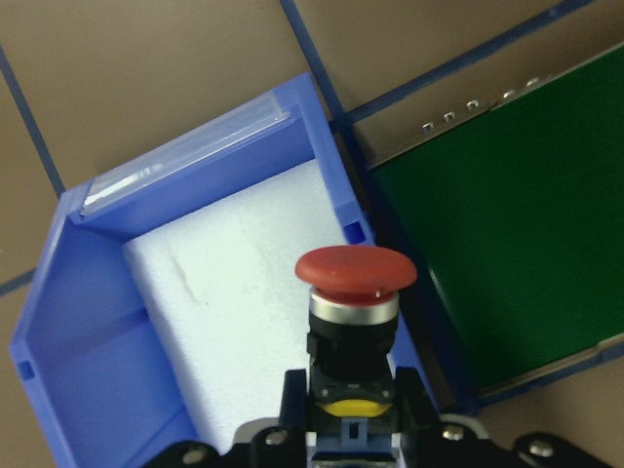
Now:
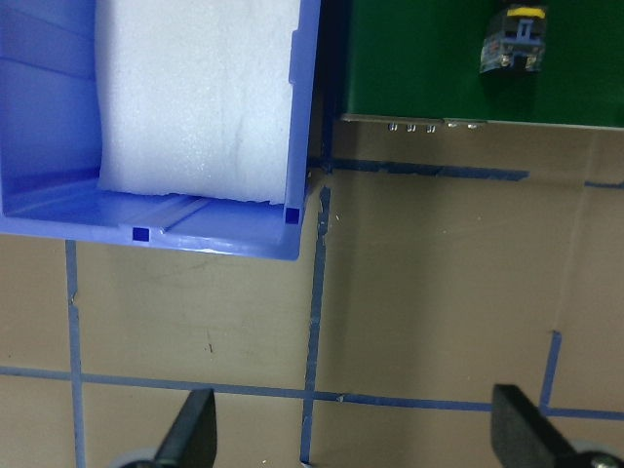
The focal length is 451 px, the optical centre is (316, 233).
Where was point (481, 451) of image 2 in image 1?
out of view
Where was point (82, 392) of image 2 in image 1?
out of view
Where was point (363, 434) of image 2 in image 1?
out of view
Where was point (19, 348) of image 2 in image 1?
out of view
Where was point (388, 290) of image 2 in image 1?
out of view
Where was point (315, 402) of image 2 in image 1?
out of view
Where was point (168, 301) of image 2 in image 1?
out of view
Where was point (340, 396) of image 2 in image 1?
out of view
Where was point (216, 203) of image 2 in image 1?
out of view
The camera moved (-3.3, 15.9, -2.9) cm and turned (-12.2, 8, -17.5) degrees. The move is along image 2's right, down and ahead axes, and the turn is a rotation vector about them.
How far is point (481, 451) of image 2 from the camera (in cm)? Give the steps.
In image 1: out of view, so can't triangulate
Depth by eye ≈ 47.9 cm
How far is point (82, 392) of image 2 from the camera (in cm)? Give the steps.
In image 1: out of view, so can't triangulate
Depth by eye ≈ 47.4 cm
